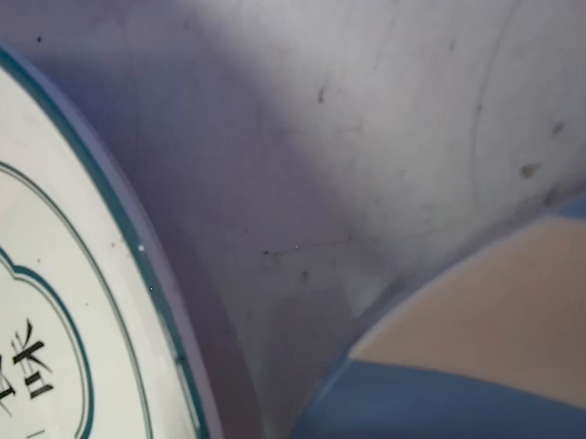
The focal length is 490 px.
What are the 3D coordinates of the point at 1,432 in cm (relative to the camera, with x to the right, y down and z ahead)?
(-11.0, 7.6, 16.4)

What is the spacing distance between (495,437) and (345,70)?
0.065 m

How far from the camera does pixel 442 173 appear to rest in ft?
0.297

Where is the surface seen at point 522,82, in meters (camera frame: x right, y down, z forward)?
(0.033, -0.019, 0.083)

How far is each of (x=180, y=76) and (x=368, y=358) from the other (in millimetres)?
68

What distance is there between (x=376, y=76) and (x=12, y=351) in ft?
0.456

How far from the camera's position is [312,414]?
0.097 metres

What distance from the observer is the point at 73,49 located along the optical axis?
121 mm

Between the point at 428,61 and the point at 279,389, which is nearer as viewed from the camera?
the point at 428,61

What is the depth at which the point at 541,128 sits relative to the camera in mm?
84

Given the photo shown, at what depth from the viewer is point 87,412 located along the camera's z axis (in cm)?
13.6

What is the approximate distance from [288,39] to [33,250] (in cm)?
9.1

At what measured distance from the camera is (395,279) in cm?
9.9

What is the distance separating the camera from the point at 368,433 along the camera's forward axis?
96 mm

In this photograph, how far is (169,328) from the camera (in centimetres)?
8.3

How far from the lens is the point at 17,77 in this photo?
9.2 cm

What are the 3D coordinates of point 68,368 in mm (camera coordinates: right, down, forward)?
(-68, 42, 136)

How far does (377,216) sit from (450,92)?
0.075ft

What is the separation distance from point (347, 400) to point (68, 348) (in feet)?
0.282

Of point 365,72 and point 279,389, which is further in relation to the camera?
point 279,389

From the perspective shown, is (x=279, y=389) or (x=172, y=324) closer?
(x=172, y=324)
